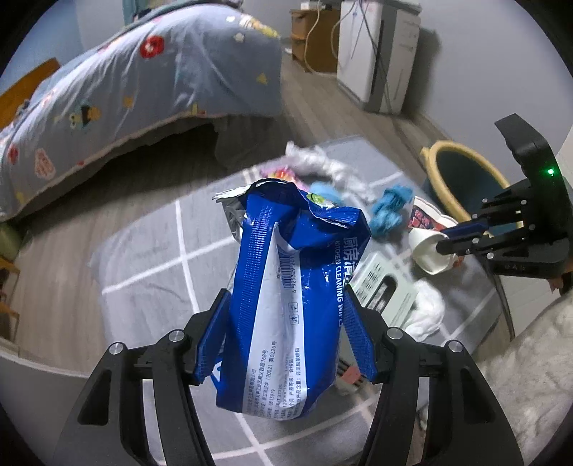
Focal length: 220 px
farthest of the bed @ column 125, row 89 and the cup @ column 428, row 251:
the bed
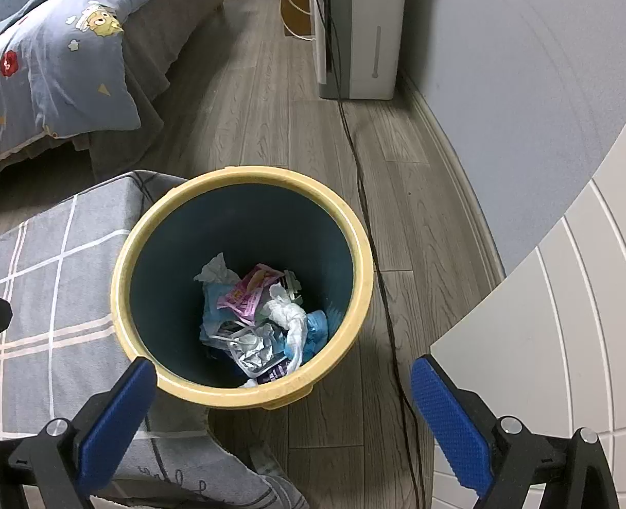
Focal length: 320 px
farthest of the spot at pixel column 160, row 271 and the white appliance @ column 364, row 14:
the white appliance @ column 364, row 14
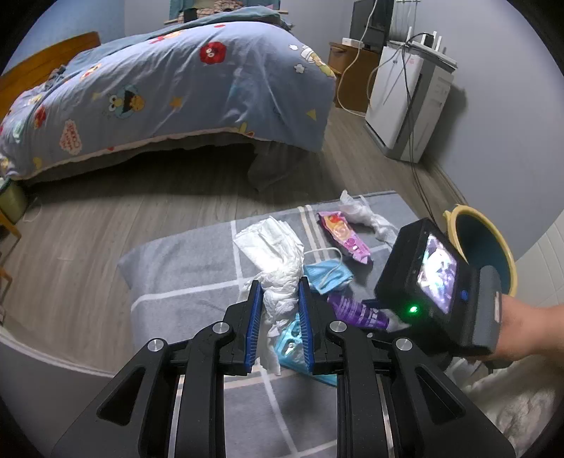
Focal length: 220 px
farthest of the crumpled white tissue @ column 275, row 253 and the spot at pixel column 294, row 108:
the spot at pixel column 294, row 108
